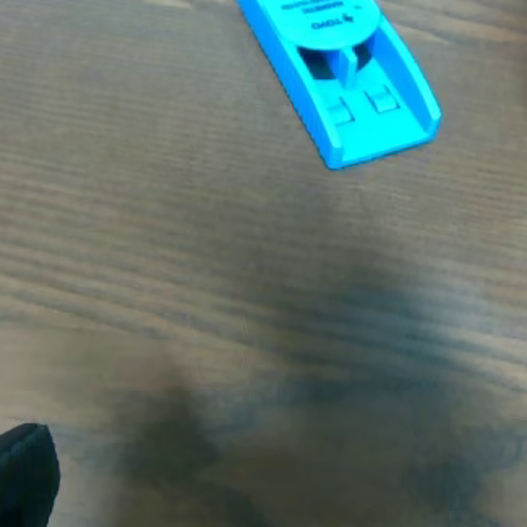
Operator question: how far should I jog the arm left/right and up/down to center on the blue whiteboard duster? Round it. The in-plane displacement between the gripper axis and the blue whiteboard duster amounts to 1 in right and 2 in up.
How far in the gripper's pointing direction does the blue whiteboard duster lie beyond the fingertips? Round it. Along the tool axis, the blue whiteboard duster sits beyond the tool tip by 7 in.
